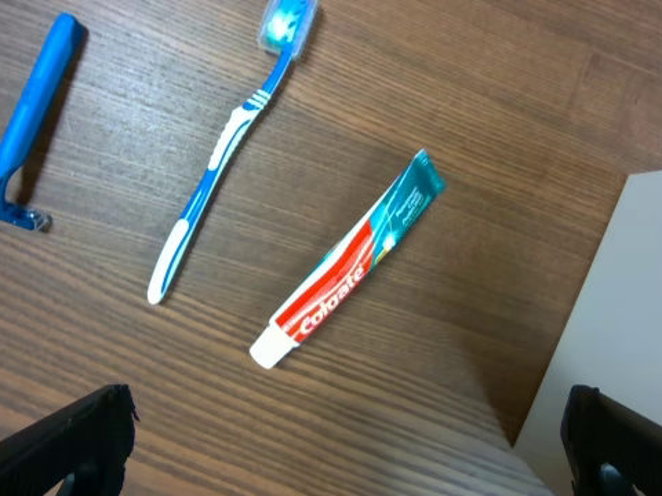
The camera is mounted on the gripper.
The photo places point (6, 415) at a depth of 9.9 inches.
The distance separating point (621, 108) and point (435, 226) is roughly 5.4 inches.
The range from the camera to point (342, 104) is 9.9 inches.
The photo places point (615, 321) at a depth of 8.9 inches.
